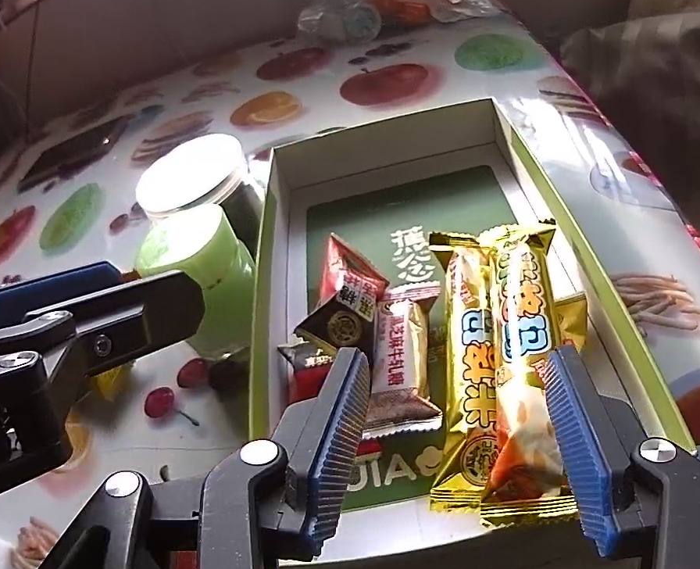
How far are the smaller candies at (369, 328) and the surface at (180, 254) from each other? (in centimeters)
approx 9.0 cm

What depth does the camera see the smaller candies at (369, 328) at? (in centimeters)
It's 20.1 cm away.

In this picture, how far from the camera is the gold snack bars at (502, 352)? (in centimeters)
15.9 cm, roughly.

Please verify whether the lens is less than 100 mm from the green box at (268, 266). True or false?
false

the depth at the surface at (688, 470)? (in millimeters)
Its depth is about 62 mm.

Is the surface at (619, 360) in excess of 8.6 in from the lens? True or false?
false

